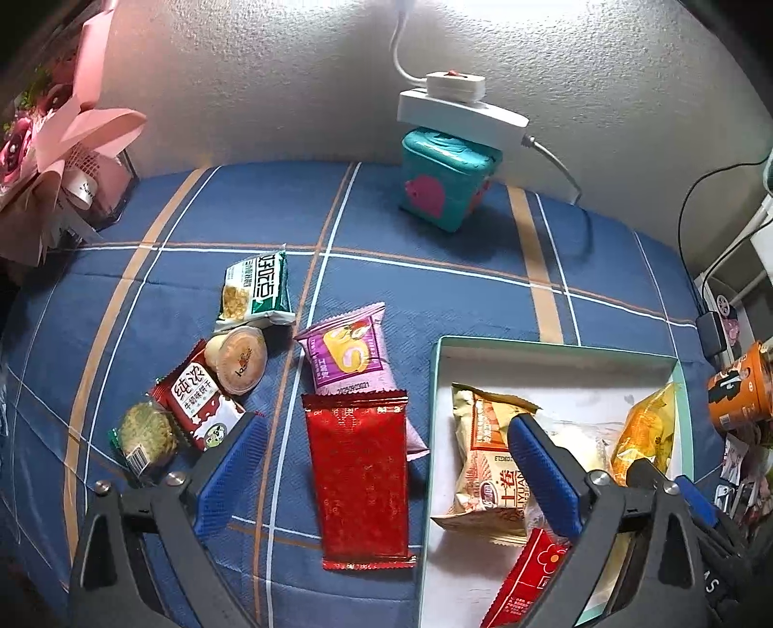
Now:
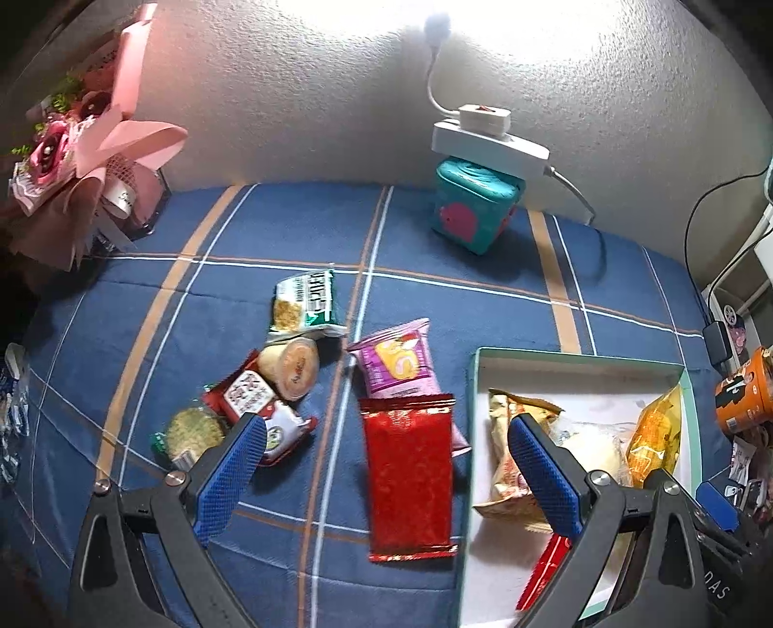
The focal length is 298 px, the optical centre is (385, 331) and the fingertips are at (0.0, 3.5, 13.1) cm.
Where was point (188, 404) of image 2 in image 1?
[139, 399]
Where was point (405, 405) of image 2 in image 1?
[351, 402]
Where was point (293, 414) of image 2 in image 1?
[236, 410]
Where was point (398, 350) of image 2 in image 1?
[347, 339]
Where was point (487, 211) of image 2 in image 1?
[457, 184]
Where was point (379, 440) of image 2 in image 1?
[323, 441]
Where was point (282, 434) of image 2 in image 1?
[225, 432]
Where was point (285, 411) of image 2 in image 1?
[229, 407]
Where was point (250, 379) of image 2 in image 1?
[195, 372]
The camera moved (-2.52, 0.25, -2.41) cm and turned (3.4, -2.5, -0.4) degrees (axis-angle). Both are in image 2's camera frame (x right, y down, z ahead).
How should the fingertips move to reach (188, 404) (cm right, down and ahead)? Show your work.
Same point in image 1: (139, 399)
Lens distortion: too large to triangulate
Depth by eye ≈ 21.4 cm
Right of the camera ≈ -17.3 cm
Down from the camera ≈ 6.5 cm
Offset = (right, down, depth) − fingertips = (-17.3, 6.5, 21.4) − (0.0, 3.5, 13.1) = (-17.3, 3.0, 8.3) cm
Would closing now pinch that exact spot? no
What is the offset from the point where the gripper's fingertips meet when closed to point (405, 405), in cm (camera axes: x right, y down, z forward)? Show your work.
Same point in image 1: (351, 402)
Lens distortion: small
Without the rotation = (351, 402) rotated by (-3.4, 2.5, 0.4) degrees = (363, 420)
Shift in x = 363 − 405 = -42 px
Pixels from centre = 363 − 385 = -22 px
Depth = (focal length × move right − pixels from centre × move ahead) / shift = (298 × (-2.52) − (-22) × (-2.41)) / (-42) = (-750.96 − 53.02) / (-42) = -803.98 / (-42) = 19.1 cm
Right of the camera = (x − centre x) × depth / focal length = (405 − 385) × 19.1 / 298 = 1.3 cm
Down from the camera = (y − centre y) × depth / focal length = (405 − 331) × 19.1 / 298 = 4.7 cm
Offset = (right, down, depth) − fingertips = (1.3, 4.7, 19.1) − (0.0, 3.5, 13.1) = (1.3, 1.2, 6.0) cm
Would closing now pinch that exact spot? no
